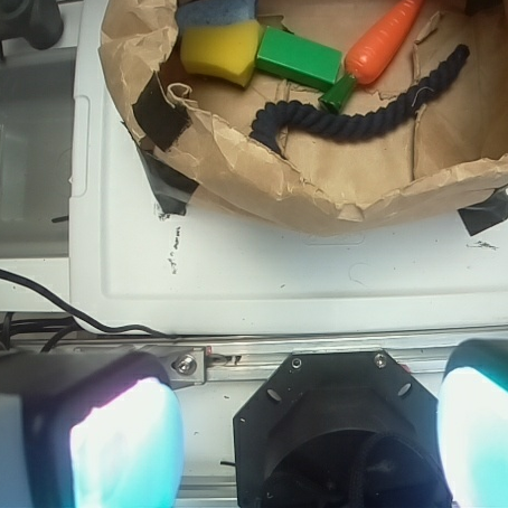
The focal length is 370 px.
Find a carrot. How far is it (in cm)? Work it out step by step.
Position in the image: (370, 55)
Edges: (377, 21), (401, 45)
Size in the image = sqrt((401 - 377)^2 + (45 - 21)^2) = 34 px
Real size ≈ 2.6 cm
Depth = focal length * real size / size in the image = 370 * 2.6 / 34 = 28.3 cm
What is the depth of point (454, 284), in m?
0.283
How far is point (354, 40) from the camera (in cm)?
29.1
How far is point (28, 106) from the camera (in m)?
0.353
